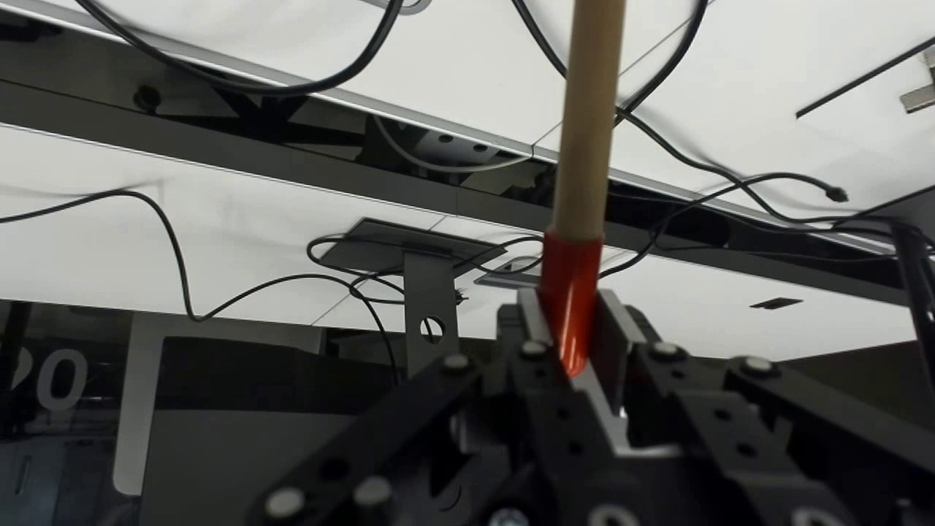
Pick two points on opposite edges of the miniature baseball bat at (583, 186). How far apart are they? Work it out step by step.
Actual span ≈ 1.5 cm
Endpoints: (556, 183), (606, 189)
Apparent span = √((606 - 556)² + (189 - 183)²) = 50 px
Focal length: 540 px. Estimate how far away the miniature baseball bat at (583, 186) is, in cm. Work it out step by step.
Depth = focal length · actual span / apparent span = 540 · 1.5 / 50 = 16.2 cm
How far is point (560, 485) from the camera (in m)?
0.081
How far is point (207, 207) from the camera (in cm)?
63.9
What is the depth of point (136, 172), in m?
0.551
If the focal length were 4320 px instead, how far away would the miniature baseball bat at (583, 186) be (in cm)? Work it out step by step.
Depth = focal length · actual span / apparent span = 4320 · 1.5 / 50 = 129.6 cm
